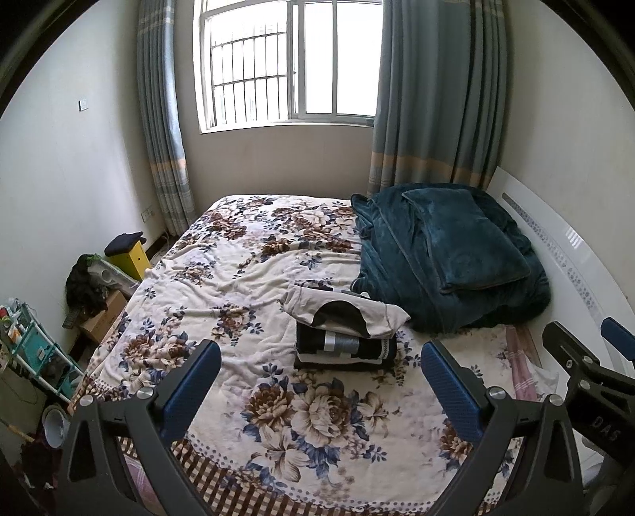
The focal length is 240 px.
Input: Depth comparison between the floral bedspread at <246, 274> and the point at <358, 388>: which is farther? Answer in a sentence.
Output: That would be the floral bedspread at <246, 274>.
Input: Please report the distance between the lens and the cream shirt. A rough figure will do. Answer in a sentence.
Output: The camera is 27 inches from the cream shirt.
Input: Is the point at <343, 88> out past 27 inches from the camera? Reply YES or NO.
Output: YES
